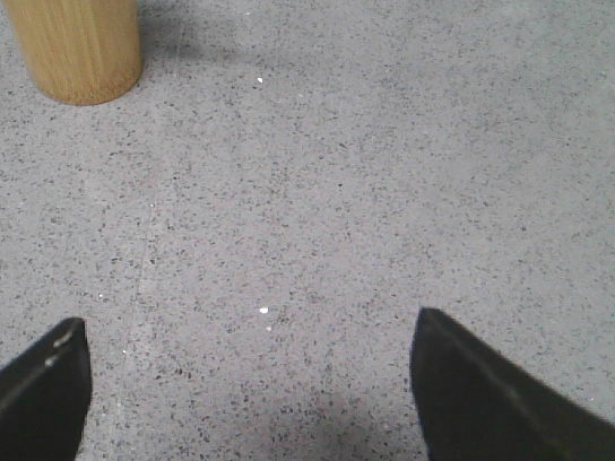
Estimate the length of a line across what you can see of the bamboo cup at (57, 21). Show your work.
Real size: about 7.2 cm
Endpoints: (13, 27), (136, 12)
Apparent size = sqrt((136 - 13)^2 + (27 - 12)^2) = 124 px
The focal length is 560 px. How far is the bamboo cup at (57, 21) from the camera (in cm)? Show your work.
Distance from the camera = focal length * real size / apparent size = 560 * 7.2 / 124 = 32.5 cm
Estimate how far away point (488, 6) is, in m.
0.48
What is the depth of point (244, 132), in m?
0.38
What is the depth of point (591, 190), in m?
0.38
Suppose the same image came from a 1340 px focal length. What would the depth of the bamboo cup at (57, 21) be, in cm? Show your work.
Distance from the camera = focal length * real size / apparent size = 1340 * 7.2 / 124 = 77.8 cm
